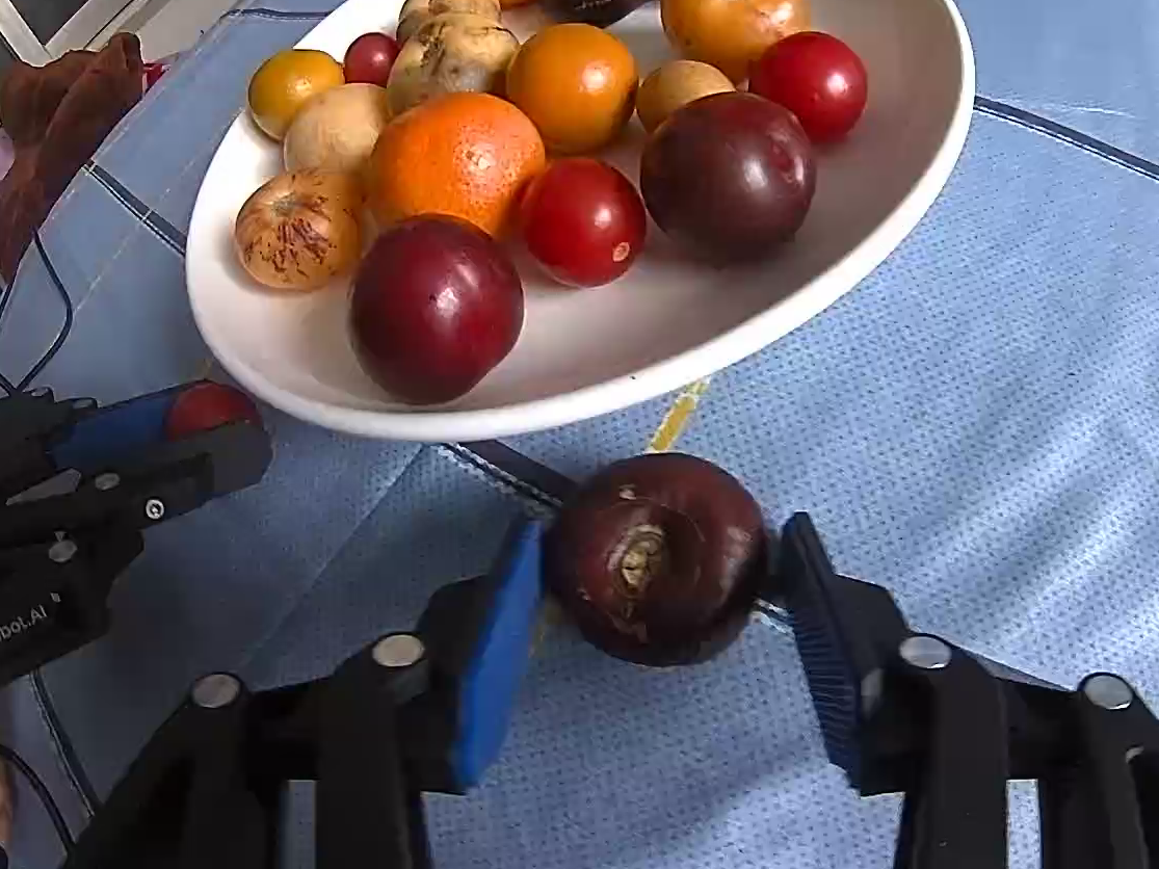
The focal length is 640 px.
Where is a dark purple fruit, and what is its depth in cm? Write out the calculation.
Position in the image: (657, 558)
Opposite edges: (599, 647), (715, 466)
Size in the image = √((715 − 599)² + (647 − 466)²) = 215 px
Actual size ≈ 4.0 cm
Depth = focal length × actual size / size in the image = 640 × 4.0 / 215 = 11.9 cm
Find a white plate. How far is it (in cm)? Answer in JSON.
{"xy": [890, 77], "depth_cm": 16.3}
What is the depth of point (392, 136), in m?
0.143
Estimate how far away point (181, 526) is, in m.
0.154
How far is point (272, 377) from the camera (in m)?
0.133
